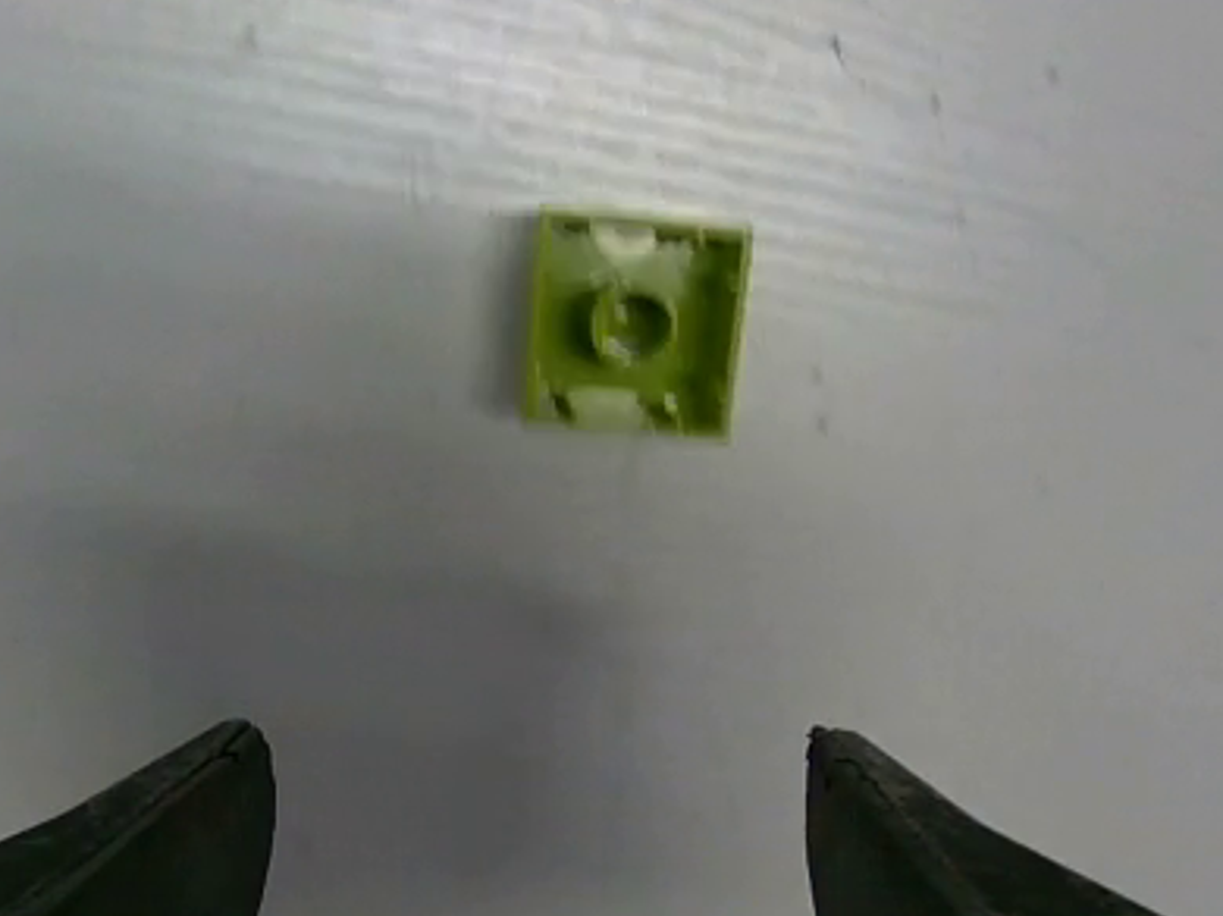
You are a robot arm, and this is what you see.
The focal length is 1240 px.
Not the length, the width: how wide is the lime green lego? About 3 centimetres.
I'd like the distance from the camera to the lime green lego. About 19 centimetres.
